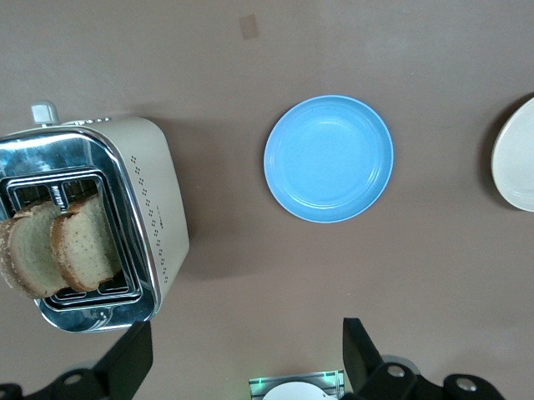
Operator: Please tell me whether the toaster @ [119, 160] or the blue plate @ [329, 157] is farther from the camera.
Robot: The blue plate
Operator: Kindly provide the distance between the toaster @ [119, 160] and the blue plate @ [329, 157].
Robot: About 0.305 meters
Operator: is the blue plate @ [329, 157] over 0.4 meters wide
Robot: Nope
